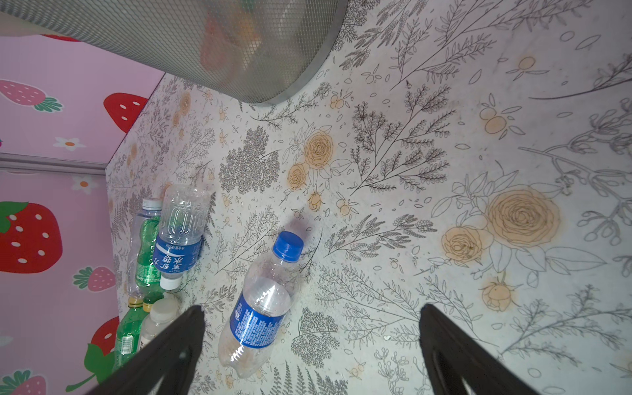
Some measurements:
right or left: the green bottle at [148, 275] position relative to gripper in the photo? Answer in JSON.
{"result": "left"}
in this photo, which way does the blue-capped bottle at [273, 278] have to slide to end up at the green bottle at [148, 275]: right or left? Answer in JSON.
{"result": "left"}
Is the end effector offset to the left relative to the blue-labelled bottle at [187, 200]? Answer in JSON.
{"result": false}
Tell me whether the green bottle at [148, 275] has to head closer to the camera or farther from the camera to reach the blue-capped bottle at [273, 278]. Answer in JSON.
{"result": "closer"}
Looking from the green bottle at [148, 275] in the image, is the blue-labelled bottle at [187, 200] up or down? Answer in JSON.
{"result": "up"}
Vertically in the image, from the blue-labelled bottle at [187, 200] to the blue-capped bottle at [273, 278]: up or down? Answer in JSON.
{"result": "down"}
